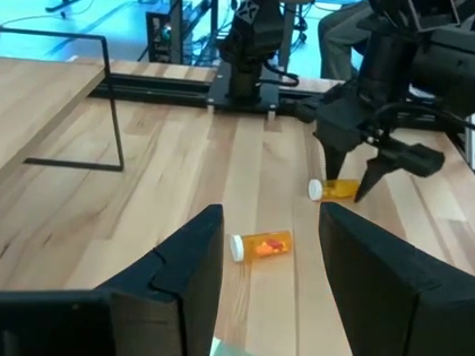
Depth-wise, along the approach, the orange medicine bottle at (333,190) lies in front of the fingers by 33.6 cm.
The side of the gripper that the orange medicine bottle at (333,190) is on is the right.
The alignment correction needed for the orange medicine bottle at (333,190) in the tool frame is 11.2 cm right and 14.9 cm down.
